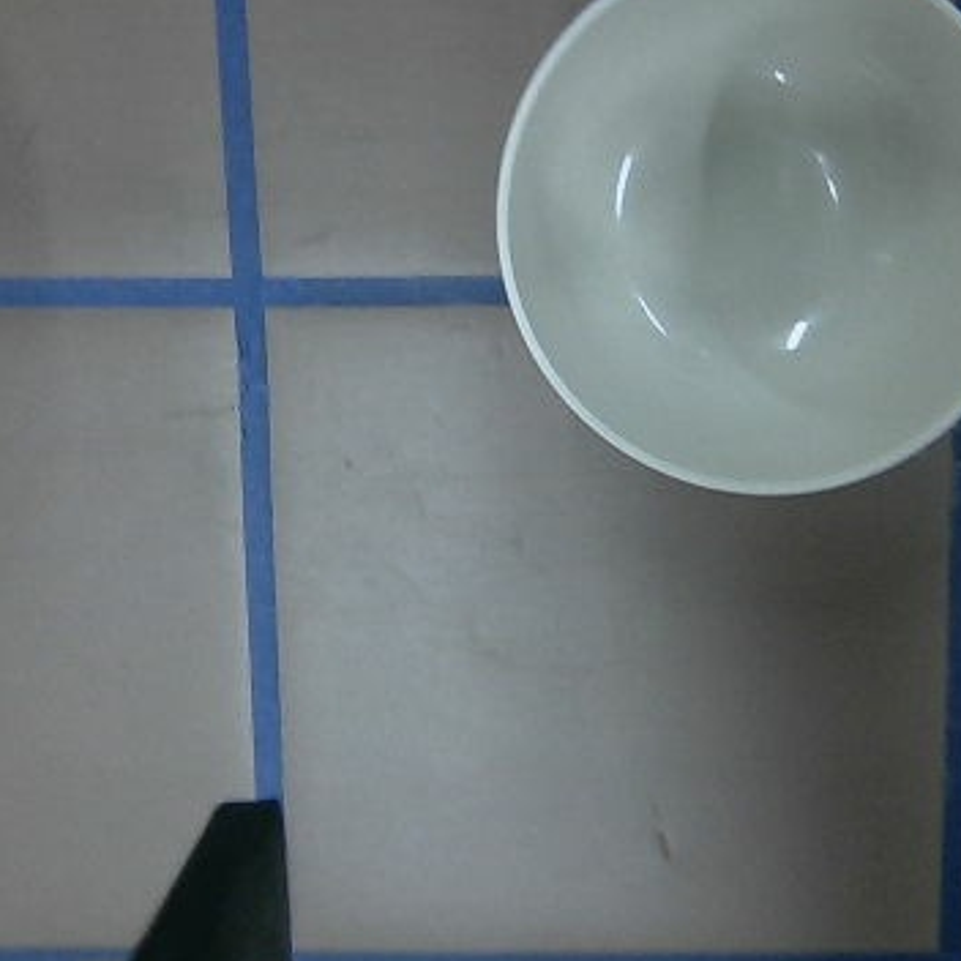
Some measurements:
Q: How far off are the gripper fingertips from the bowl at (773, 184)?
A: 0.286 m
